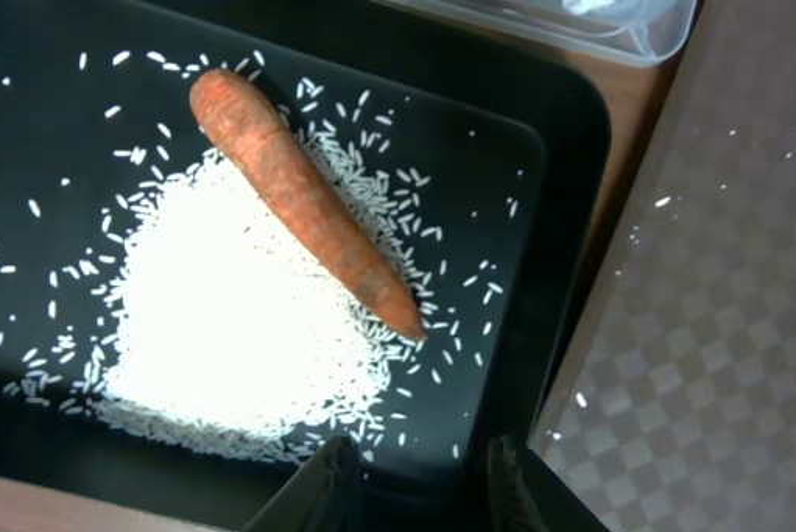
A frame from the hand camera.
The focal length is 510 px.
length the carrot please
It's about 12.6 centimetres long.
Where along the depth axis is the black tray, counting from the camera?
I'd estimate 19.7 centimetres.
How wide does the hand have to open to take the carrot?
Roughly 2.1 centimetres.
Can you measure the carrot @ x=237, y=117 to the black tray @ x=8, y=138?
My estimate is 10.1 centimetres.
